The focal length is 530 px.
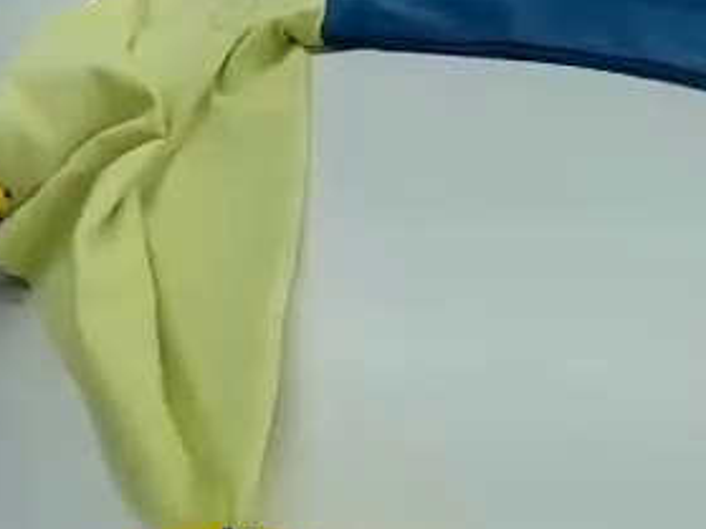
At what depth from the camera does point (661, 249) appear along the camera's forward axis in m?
0.120

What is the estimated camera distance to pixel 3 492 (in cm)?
15.2

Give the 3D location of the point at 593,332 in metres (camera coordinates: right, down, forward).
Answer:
(0.058, 0.015, 0.117)

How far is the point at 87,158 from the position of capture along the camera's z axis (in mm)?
207

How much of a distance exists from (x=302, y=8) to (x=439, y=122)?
0.106 metres

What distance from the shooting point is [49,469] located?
151 mm

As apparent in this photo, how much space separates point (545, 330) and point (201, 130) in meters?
0.164

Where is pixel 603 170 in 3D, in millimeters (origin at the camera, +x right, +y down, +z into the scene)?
(72, -26, 138)

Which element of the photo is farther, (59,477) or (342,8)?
(342,8)

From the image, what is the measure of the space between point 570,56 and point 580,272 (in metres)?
0.084

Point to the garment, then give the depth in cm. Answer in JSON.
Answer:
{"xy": [165, 175], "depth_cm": 20.9}

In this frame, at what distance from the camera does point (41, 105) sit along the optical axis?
0.216 metres

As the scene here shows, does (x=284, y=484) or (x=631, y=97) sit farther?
(x=631, y=97)

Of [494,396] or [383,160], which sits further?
[383,160]

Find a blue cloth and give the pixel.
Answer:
(659, 11)

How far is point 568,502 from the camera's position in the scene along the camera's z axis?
99mm

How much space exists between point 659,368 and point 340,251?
9.4 centimetres

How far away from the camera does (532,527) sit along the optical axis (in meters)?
0.099

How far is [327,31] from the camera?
0.218 meters

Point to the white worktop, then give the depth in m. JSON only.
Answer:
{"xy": [608, 365], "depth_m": 0.112}
